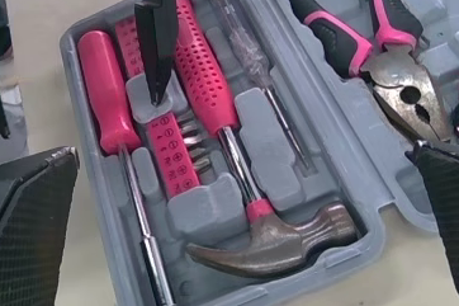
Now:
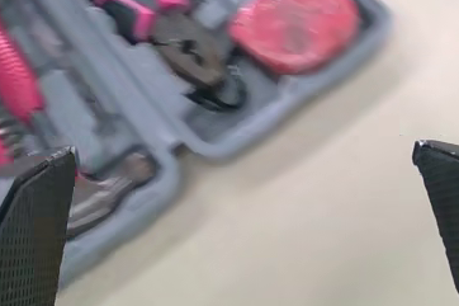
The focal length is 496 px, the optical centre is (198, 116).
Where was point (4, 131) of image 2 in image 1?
[192, 142]
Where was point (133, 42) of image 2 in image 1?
[345, 75]
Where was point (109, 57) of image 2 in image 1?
[316, 87]
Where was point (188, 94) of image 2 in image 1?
[405, 151]
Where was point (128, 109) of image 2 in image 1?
[333, 152]
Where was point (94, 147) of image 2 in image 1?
[289, 184]
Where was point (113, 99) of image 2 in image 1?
[317, 136]
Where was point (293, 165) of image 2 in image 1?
out of view
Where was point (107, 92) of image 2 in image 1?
[310, 125]
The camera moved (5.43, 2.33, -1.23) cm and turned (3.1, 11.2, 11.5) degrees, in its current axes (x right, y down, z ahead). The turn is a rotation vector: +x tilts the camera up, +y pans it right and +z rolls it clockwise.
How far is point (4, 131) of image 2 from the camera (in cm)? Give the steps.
Same point in image 1: (192, 142)
Lens distortion: small
Without the rotation = (192, 142) rotated by (-3.1, -11.2, -11.5) degrees = (102, 180)
Parallax in x = 102 − 4 = 98 px
Pixels from centre = 102 − 198 = -96 px
Depth = (focal length × move right − pixels from centre × move ahead) ÷ parallax = (496 × 5.43 − (-96) × (-1.23)) ÷ 98 = (2693.28 − 118.08) ÷ 98 = 2575.2 ÷ 98 = 26.3 cm
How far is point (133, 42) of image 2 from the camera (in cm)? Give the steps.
Same point in image 1: (345, 75)
Lens distortion: small
Without the rotation = (345, 75) rotated by (-3.1, -11.2, -11.5) degrees = (236, 85)
Parallax in x = 236 − 133 = 103 px
Pixels from centre = 236 − 198 = 38 px
Depth = (focal length × move right − pixels from centre × move ahead) ÷ parallax = (496 × 5.43 − 38 × (-1.23)) ÷ 103 = (2693.28 − (-46.74)) ÷ 103 = 2740.02 ÷ 103 = 26.6 cm
